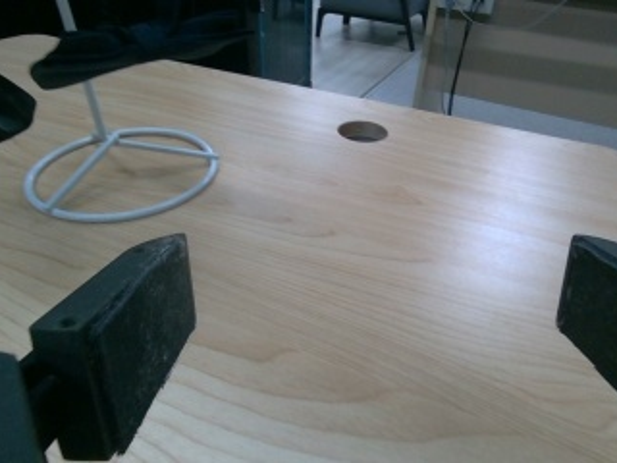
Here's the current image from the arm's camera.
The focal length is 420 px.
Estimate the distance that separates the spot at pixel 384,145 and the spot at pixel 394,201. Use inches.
approximately 3.6 in
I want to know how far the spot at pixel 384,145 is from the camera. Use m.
approximately 0.385 m
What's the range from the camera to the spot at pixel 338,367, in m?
approximately 0.202 m
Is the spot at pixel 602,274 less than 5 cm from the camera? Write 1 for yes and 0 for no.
0
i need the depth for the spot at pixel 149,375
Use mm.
approximately 78 mm
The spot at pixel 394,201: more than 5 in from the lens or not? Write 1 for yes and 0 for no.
1
